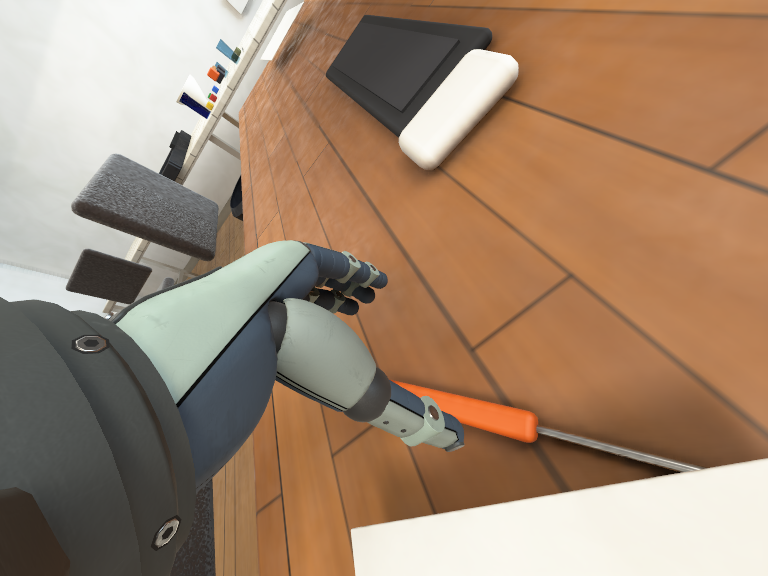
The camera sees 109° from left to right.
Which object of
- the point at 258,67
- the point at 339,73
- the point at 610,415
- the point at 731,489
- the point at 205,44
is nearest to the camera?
the point at 731,489

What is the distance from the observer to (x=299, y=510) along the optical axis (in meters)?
0.282

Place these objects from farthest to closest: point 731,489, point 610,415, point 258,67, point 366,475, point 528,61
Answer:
point 258,67
point 528,61
point 366,475
point 610,415
point 731,489

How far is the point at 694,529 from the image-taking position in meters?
0.095

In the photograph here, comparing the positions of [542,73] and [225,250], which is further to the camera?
[225,250]

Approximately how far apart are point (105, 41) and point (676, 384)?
4.462 meters

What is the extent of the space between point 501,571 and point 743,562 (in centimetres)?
8.2

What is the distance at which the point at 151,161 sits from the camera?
337.6 centimetres

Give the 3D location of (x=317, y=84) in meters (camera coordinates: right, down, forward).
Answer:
(-0.174, -0.532, 0.720)

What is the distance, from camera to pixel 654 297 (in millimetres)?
159

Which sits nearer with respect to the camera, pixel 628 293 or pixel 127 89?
pixel 628 293

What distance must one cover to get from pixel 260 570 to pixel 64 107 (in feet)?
15.014

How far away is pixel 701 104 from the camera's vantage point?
0.175 meters

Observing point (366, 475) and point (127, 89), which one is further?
point (127, 89)

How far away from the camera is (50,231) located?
11.460 feet

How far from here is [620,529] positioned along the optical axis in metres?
0.106

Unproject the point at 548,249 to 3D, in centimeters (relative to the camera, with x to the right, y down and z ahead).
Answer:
(12.3, -2.9, 20.7)

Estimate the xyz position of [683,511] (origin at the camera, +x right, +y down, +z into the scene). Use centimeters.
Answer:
(10.6, 7.9, 9.8)

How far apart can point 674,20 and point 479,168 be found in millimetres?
158

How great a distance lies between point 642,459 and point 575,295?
0.094m

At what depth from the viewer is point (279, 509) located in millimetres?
301

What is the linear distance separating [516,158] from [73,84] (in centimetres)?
449.2

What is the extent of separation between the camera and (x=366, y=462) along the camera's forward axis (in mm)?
249
